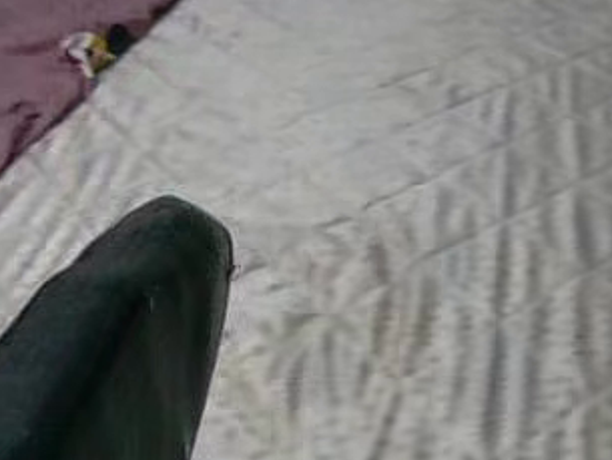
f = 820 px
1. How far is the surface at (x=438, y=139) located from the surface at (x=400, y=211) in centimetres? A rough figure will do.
13cm
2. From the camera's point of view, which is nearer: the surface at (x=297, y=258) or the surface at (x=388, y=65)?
The surface at (x=297, y=258)
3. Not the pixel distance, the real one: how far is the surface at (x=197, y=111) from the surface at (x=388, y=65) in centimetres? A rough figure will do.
24cm
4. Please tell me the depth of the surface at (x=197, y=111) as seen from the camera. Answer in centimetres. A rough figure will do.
97cm
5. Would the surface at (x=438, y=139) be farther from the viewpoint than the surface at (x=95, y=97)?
No
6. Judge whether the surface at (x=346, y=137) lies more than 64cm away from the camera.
Yes
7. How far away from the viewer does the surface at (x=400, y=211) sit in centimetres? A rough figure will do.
76cm
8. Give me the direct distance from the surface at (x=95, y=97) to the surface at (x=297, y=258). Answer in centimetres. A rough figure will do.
42cm
